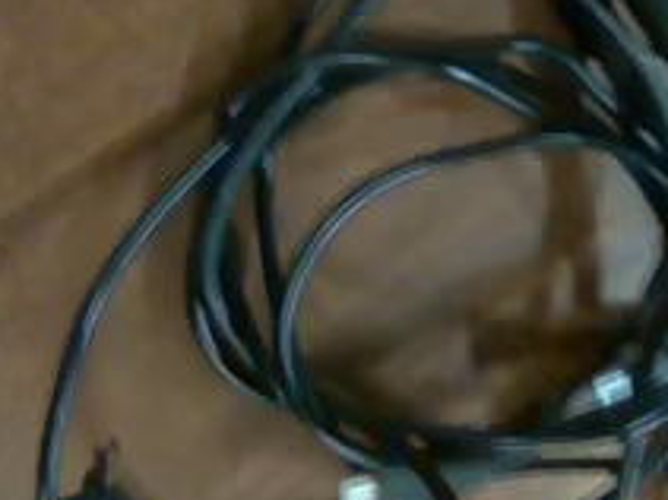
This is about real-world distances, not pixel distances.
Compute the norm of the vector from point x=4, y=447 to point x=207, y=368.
Best guess: 3.8 centimetres.
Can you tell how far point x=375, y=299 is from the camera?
I'd say 20.7 centimetres.
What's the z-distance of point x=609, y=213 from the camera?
It's roughly 21.5 centimetres from the lens.
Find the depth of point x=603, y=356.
I'd estimate 22.1 centimetres.
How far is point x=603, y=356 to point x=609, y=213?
Best guess: 3.1 centimetres.
